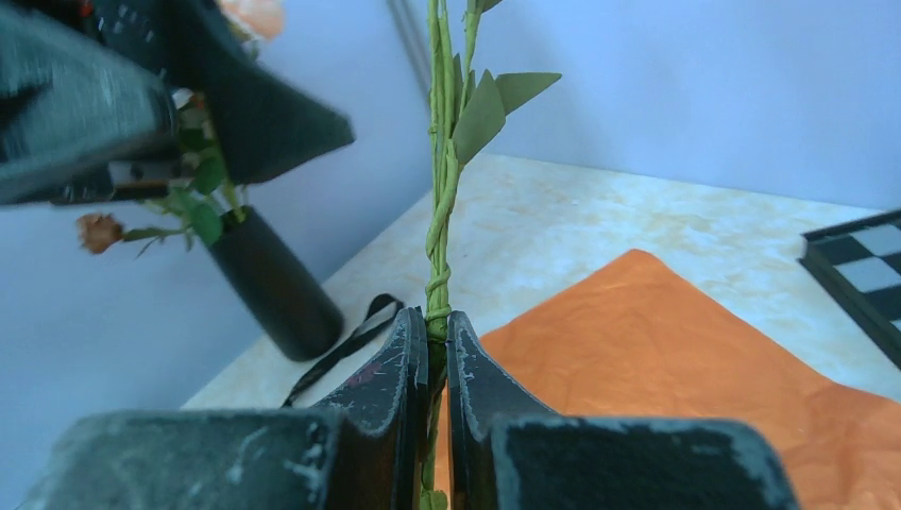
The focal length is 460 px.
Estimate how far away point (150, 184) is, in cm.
20.5
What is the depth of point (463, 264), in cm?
67.9
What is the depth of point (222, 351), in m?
0.73
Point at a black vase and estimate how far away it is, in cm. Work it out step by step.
Position in the image: (271, 281)
Endpoints: (250, 309), (304, 266)
Span in the image = √((304 − 250)² + (309 − 266)²) = 69 px
Actual span ≈ 8.5 cm
Depth = focal length × actual span / span in the image = 460 × 8.5 / 69 = 56.7 cm
